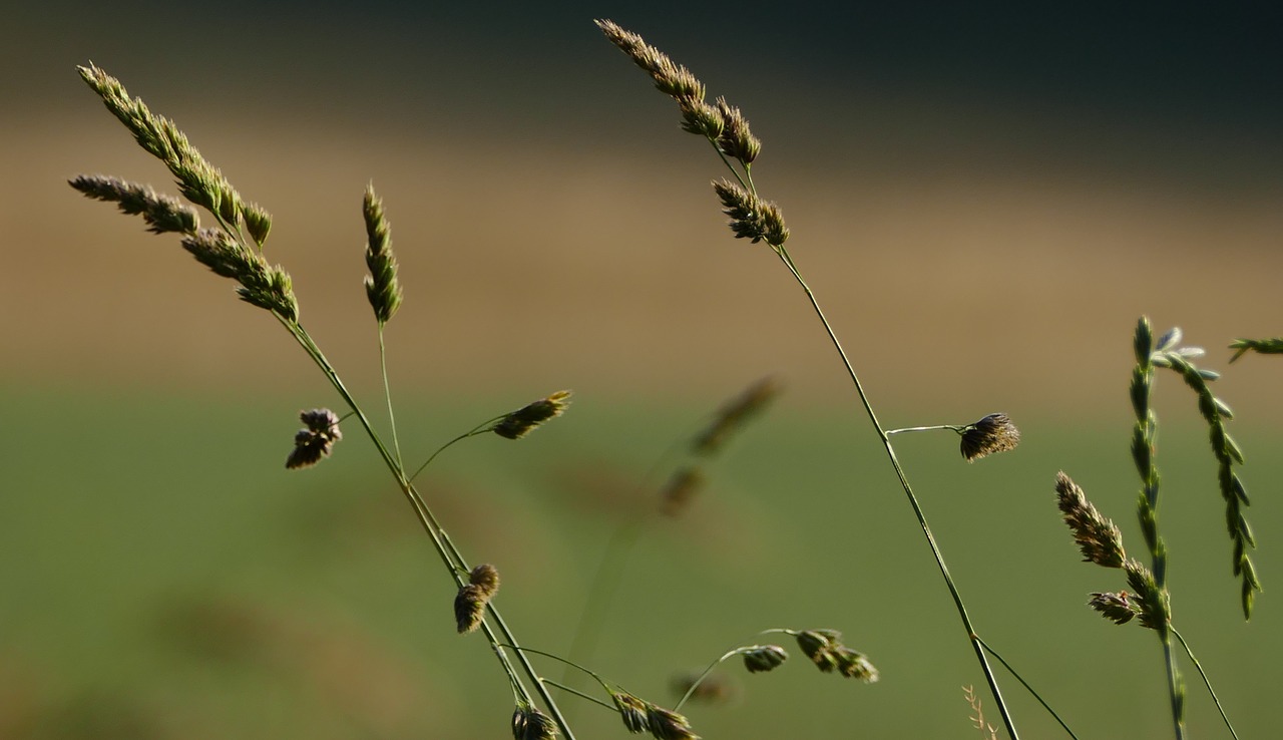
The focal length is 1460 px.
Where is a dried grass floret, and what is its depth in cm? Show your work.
Pixel: (140, 203)
Edge pixels: (74, 177), (199, 226)
Size in pixels = √((199 − 74)² + (226 − 177)²) = 134 px
Real size ≈ 2.0 cm
Distance from the camera = focal length × real size / size in pixels = 1460 × 2.0 / 134 = 21.8 cm
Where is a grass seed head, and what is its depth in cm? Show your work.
Pixel: (172, 150)
Edge pixels: (77, 68), (265, 238)
Size in pixels = √((265 − 77)² + (238 − 68)²) = 253 px
Real size ≈ 3.9 cm
Distance from the camera = focal length × real size / size in pixels = 1460 × 3.9 / 253 = 22.5 cm
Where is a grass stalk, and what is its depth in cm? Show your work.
Pixel: (912, 497)
Edge pixels: (755, 194), (1016, 736)
Size in pixels = √((1016 − 755)² + (736 − 194)²) = 602 px
Real size ≈ 8.8 cm
Distance from the camera = focal length × real size / size in pixels = 1460 × 8.8 / 602 = 21.3 cm
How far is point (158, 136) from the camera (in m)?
0.221
